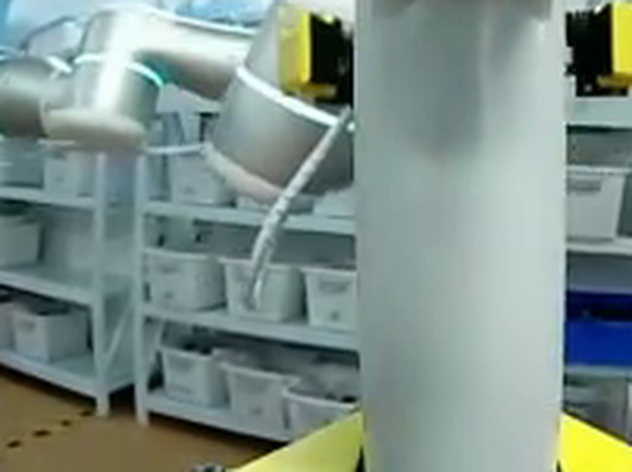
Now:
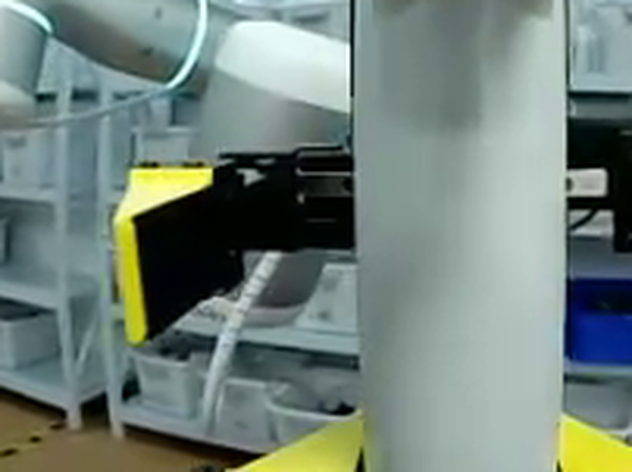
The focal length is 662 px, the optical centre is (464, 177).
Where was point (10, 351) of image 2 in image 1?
[44, 344]
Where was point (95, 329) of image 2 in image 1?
[125, 325]
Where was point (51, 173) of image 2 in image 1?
[90, 183]
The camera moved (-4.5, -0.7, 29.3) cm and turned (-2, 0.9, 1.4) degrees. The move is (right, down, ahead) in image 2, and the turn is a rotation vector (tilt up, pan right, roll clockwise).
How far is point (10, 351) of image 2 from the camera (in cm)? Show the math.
Match in image 1: (44, 344)
Lens distortion: too large to triangulate
Estimated depth ≈ 232.6 cm
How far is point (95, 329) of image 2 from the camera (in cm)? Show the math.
Match in image 1: (125, 325)
Lens distortion: too large to triangulate
Estimated depth ≈ 241.5 cm
